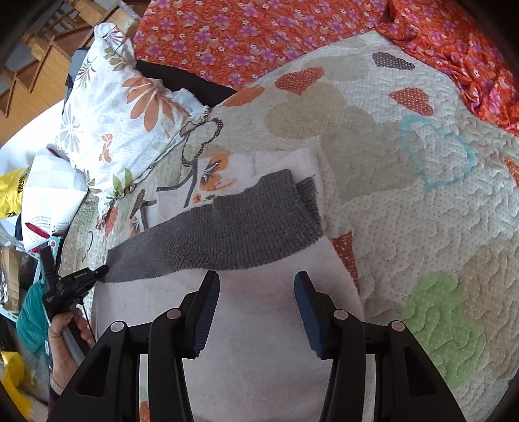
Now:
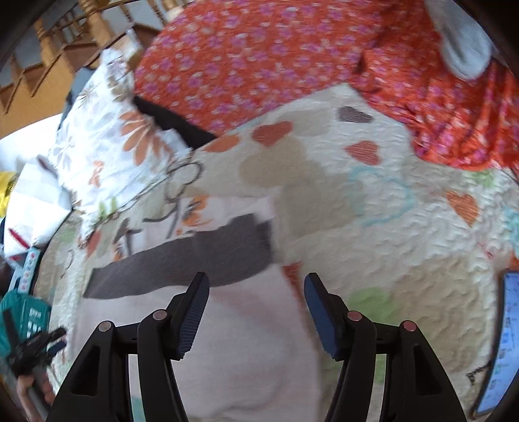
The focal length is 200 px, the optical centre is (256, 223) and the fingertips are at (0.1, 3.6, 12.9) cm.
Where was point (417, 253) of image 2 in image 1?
[485, 228]
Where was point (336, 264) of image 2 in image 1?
[398, 237]
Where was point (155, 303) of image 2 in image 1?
[171, 288]
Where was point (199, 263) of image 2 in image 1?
[220, 236]
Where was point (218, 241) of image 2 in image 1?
[243, 208]
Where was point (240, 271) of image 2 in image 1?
[273, 246]
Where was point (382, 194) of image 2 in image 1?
[442, 150]
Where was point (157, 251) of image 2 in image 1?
[172, 223]
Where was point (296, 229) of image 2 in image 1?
[344, 190]
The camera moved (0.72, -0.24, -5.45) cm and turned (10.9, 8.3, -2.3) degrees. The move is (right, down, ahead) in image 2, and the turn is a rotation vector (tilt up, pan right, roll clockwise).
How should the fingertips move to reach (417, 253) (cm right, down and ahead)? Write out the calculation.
Same point in image 1: (485, 228)
Lens distortion: too large to triangulate
Depth by eye ≈ 15.5 cm
Right of the camera ≈ 16.7 cm
Down from the camera ≈ 3.1 cm
Offset = (right, down, depth) - fingertips = (16.7, 3.1, 15.5) - (0.1, 3.6, 12.9) = (16.6, -0.5, 2.6) cm
Between the fingers? no
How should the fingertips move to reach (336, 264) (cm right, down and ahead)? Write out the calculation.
Same point in image 1: (398, 237)
Lens distortion: too large to triangulate
Depth by eye ≈ 18.9 cm
Right of the camera ≈ 8.2 cm
Down from the camera ≈ 4.2 cm
Offset = (right, down, depth) - fingertips = (8.2, 4.2, 18.9) - (0.1, 3.6, 12.9) = (8.1, 0.6, 6.0) cm
Between the fingers? no
